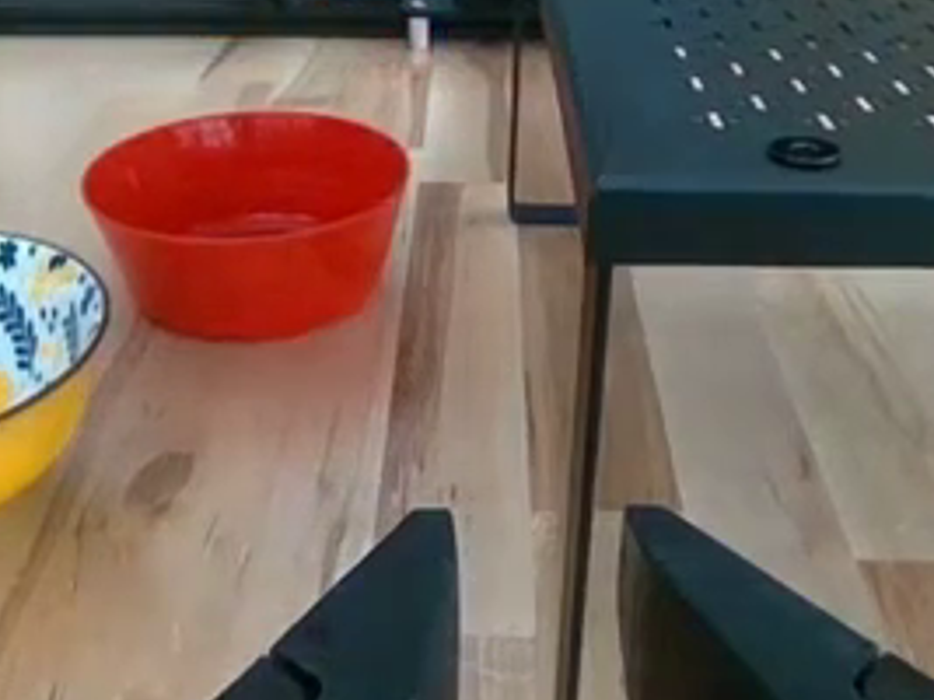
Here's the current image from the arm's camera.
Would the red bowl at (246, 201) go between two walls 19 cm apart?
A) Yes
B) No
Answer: A)
